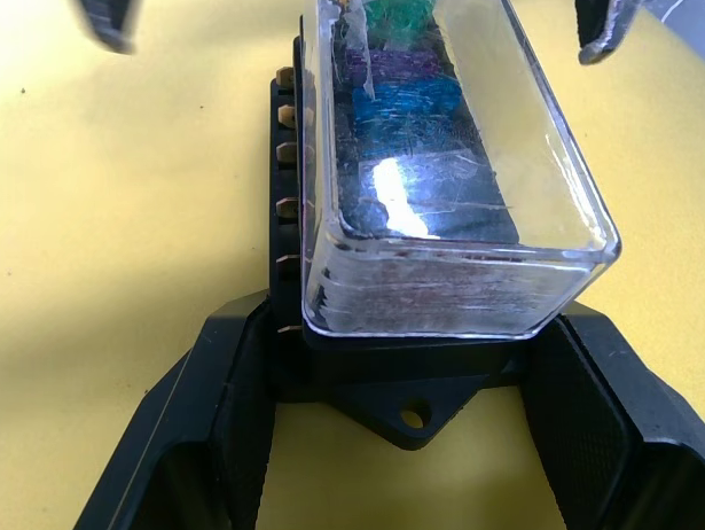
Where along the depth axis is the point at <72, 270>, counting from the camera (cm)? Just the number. 11.0
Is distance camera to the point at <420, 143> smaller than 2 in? No
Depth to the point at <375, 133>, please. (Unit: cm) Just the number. 9.5
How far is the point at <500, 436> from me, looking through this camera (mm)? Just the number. 89
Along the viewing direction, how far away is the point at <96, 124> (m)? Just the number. 0.142
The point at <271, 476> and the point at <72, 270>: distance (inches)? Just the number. 2.8
